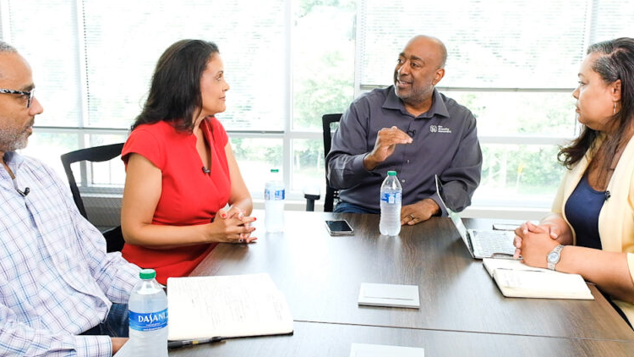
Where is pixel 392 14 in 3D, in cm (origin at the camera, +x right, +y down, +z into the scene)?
(55, -120, 438)

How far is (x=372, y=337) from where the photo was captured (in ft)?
4.36

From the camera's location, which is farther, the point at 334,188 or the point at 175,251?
the point at 334,188

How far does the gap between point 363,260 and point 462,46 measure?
2918mm

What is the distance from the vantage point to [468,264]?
1883 millimetres

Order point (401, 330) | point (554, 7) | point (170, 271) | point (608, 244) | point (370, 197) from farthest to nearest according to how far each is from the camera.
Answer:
point (554, 7) → point (370, 197) → point (170, 271) → point (608, 244) → point (401, 330)

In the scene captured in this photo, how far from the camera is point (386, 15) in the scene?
439 cm

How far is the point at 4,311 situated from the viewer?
141 centimetres

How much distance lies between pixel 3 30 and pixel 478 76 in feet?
12.2

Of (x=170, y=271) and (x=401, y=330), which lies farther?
(x=170, y=271)

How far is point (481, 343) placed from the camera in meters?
1.31

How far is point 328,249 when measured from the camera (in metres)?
2.01

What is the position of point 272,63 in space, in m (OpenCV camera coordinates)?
(-0.34, -0.88, 4.59)

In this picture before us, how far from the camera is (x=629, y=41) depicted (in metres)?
1.91

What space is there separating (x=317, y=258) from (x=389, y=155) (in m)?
0.99

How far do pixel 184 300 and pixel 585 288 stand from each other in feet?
3.50

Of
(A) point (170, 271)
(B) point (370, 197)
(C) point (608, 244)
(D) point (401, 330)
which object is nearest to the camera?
(D) point (401, 330)

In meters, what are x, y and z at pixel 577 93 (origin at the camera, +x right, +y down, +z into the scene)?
(0.87, -0.28, 2.01)

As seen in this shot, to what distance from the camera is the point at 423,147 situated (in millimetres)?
2987

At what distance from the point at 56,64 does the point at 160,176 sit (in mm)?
3169

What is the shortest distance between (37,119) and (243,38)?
6.11 ft

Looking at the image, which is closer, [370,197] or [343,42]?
[370,197]

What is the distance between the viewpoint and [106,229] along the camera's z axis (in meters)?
2.70
